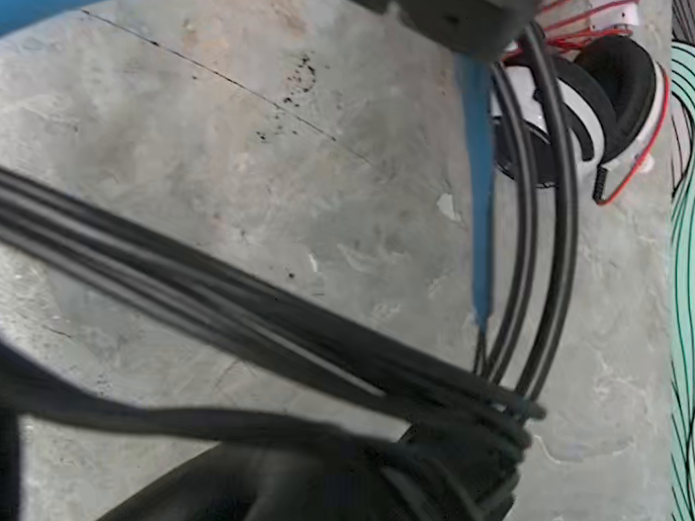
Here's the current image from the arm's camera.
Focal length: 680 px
**Question:** distance from camera to pixel (664, 331)? Round it.
**Answer:** 67 cm

**Question:** Check which of pixel (667, 201) and pixel (105, 103) is farther from the camera.
**Answer:** pixel (667, 201)

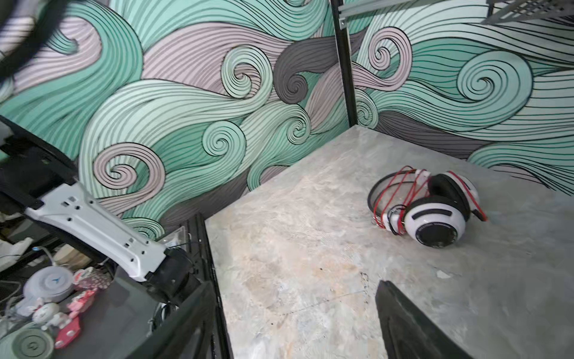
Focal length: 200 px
**Question:** distance from camera to pixel (146, 14)? Round it.
**Answer:** 49 cm

**Question:** Check which of pixel (223, 267) and pixel (261, 133) is farther from the camera.
**Answer:** pixel (261, 133)

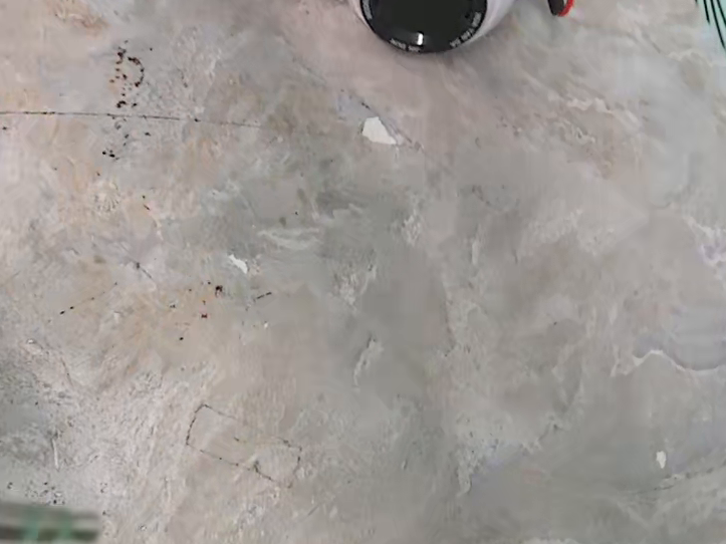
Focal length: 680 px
**Question:** distance from camera to pixel (244, 471)? Round it.
**Answer:** 32 cm

**Question:** Check which of pixel (661, 207) and pixel (408, 132) is farther from the camera.
**Answer:** pixel (661, 207)

